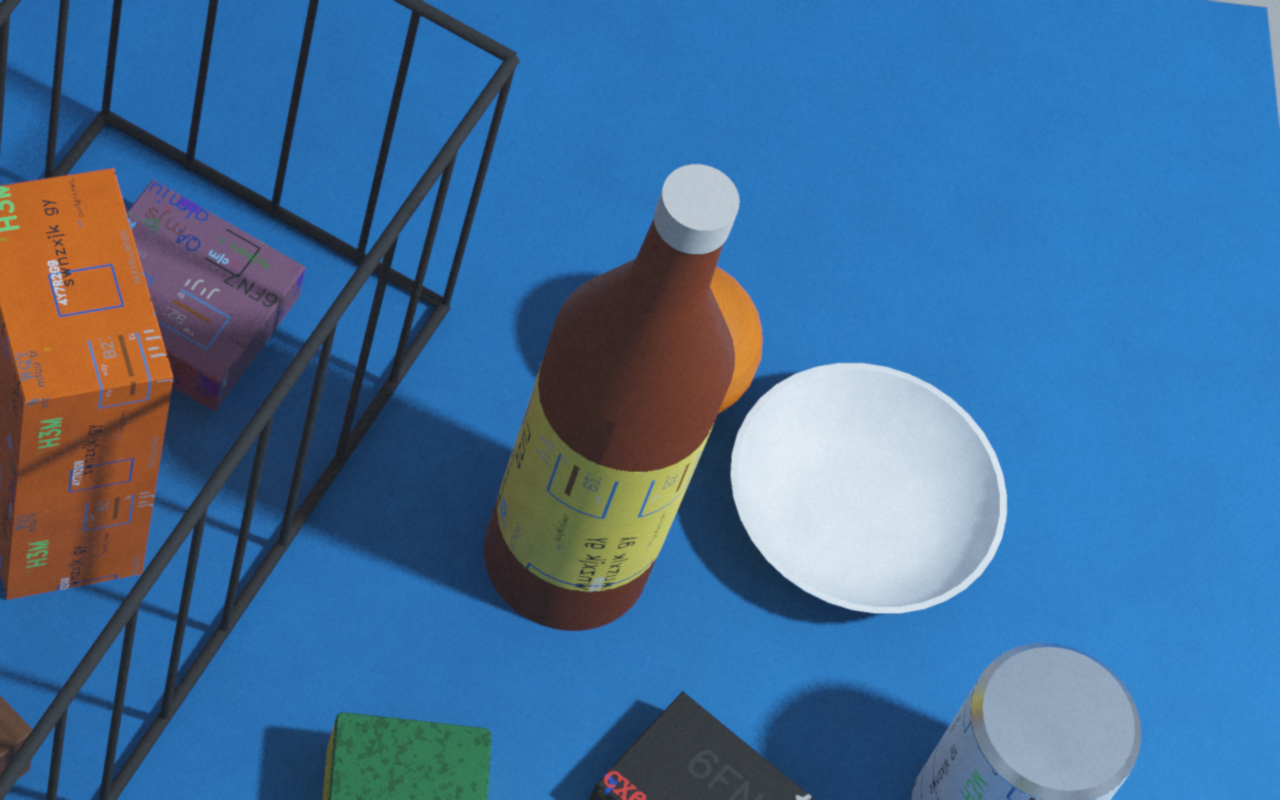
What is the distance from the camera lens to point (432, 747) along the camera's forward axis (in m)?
1.552

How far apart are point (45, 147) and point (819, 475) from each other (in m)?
0.392

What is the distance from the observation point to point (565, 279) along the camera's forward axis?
172.3cm

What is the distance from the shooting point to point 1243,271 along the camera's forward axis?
5.905 ft

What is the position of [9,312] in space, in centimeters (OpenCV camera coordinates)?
(-25.1, -3.5, 145.6)

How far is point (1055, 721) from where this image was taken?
1530mm

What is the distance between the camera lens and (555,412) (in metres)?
1.498

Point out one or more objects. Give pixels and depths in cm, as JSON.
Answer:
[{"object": "bowl", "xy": [868, 488], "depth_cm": 169.3}]

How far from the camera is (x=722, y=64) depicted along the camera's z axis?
1.802 meters

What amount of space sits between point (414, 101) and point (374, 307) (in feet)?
0.827

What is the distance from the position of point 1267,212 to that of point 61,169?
0.595 meters

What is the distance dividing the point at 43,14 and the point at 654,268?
45.3 cm

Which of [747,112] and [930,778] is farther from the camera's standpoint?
[747,112]

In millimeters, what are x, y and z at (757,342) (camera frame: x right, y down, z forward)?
(53, -26, 1663)

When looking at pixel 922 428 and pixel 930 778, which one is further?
pixel 922 428

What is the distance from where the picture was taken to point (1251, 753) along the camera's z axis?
166.7 cm

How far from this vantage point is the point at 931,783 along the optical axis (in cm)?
158.3

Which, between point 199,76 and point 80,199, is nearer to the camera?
point 80,199
